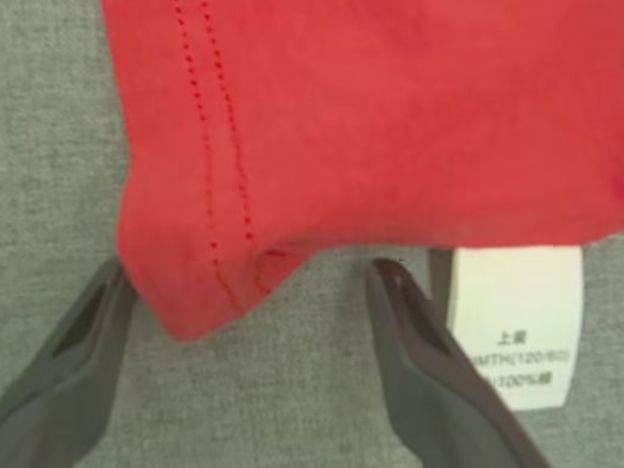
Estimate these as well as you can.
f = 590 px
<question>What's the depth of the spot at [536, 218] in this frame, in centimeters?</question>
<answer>10.6</answer>
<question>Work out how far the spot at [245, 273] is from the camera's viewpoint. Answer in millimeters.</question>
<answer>91</answer>
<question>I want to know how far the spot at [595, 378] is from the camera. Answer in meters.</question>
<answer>0.116</answer>
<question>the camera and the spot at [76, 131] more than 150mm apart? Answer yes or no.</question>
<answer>no</answer>
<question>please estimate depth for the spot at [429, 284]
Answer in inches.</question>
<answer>4.2</answer>
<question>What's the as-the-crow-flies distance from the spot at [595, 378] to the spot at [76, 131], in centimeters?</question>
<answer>10.4</answer>
